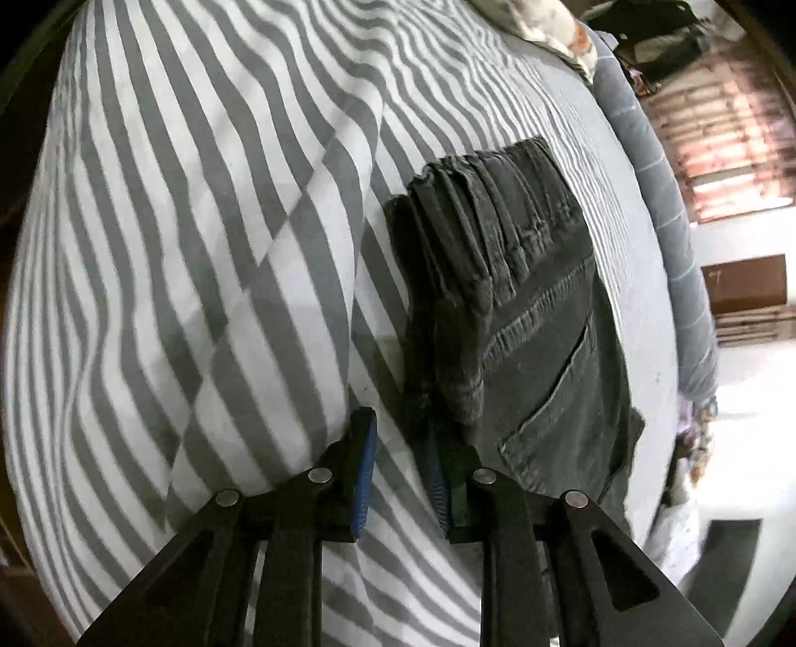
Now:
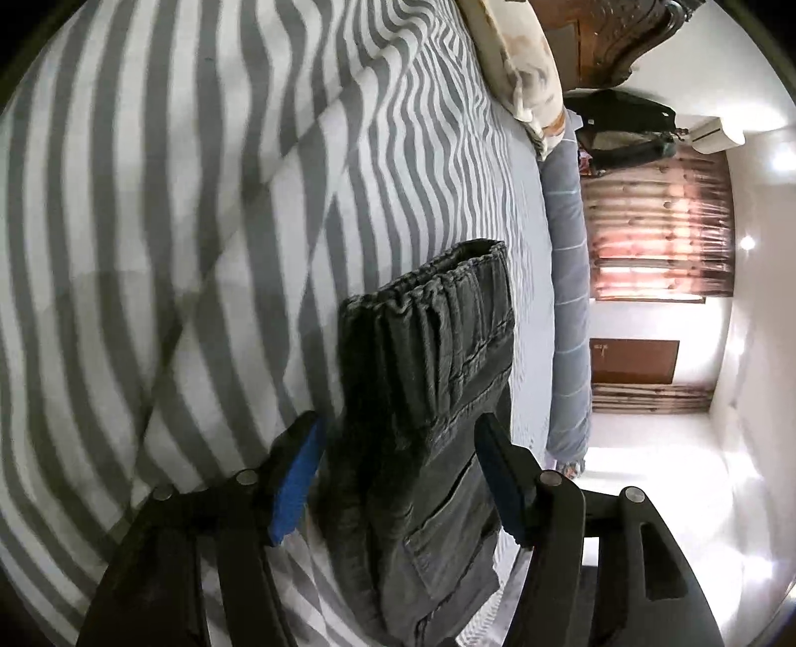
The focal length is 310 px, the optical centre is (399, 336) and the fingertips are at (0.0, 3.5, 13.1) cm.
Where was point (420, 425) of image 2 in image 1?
[467, 281]
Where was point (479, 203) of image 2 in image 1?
[517, 118]
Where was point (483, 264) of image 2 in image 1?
[516, 149]
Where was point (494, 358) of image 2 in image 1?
[568, 245]
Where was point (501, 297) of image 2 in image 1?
[551, 179]
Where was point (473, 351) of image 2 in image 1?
[531, 227]
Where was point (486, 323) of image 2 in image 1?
[540, 203]
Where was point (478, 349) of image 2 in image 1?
[537, 226]
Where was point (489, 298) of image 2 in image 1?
[535, 179]
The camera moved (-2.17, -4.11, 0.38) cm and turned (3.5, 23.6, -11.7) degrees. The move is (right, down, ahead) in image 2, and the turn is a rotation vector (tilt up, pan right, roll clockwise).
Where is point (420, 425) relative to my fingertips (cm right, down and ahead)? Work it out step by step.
Same point in image 1: (467, 281)
Lens distortion: small
Without the rotation = (467, 281) rotated by (-3.5, -23.6, 11.7) degrees = (346, 303)
Parallax in y = 303 - 425 = -122 px
Pixels from centre = 303 - 336 = -33 px
Depth = (focal length × move down - pixels from centre × move ahead) / parallax = (310 × (-4.11) - (-33) × 0.38) / (-122) = (-1274.1 - (-12.54)) / (-122) = -1261.56 / (-122) = 10.3 cm
Right of the camera = (x - centre x) × depth / focal length = (420 - 399) × 10.3 / 310 = 0.7 cm
Down from the camera = (y - centre y) × depth / focal length = (425 - 336) × 10.3 / 310 = 3.0 cm
From the fingertips = (right, down, depth) - fingertips = (0.7, 3.0, 10.3) - (0.0, 3.5, 13.1) = (0.7, -0.5, -2.8) cm
Would the fingertips close on that exact spot? maybe
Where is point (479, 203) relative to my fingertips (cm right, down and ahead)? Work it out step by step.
Same point in image 1: (517, 118)
Lens distortion: too large to triangulate
Depth by eye ≈ 22.0 cm
Right of the camera ≈ 6.3 cm
Down from the camera ≈ -10.4 cm
From the fingertips = (right, down, depth) - fingertips = (6.3, -10.4, 22.0) - (0.0, 3.5, 13.1) = (6.3, -13.9, 8.9) cm
Would the fingertips close on that exact spot? no
